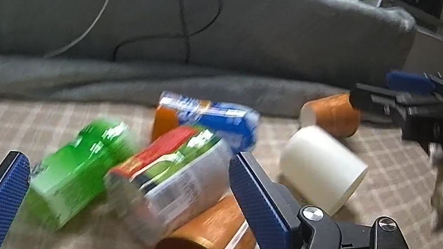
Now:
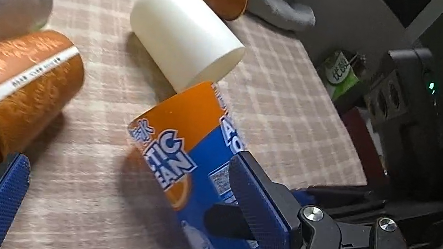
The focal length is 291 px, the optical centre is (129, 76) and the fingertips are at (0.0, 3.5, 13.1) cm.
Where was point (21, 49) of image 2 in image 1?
[229, 216]
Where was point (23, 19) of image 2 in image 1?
[218, 193]
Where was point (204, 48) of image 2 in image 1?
[341, 179]
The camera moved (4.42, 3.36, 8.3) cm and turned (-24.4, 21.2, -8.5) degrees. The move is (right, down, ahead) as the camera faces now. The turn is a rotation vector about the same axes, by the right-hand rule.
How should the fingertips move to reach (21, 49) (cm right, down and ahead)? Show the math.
In image 1: (229, 216)
Lens distortion: too large to triangulate
Estimated depth ~ 15.1 cm
Right of the camera ~ -5.9 cm
Down from the camera ~ -1.4 cm
Offset = (right, down, depth) - fingertips = (-5.9, -1.4, 15.1) - (0.0, 3.5, 13.1) = (-5.9, -4.9, 2.0) cm
Between the fingers? no
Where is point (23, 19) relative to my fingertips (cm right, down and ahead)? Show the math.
In image 1: (218, 193)
Lens distortion: too large to triangulate
Estimated depth ~ 17.7 cm
Right of the camera ~ -6.9 cm
Down from the camera ~ -3.7 cm
Offset = (right, down, depth) - fingertips = (-6.9, -3.7, 17.7) - (0.0, 3.5, 13.1) = (-6.9, -7.2, 4.6) cm
Between the fingers? no
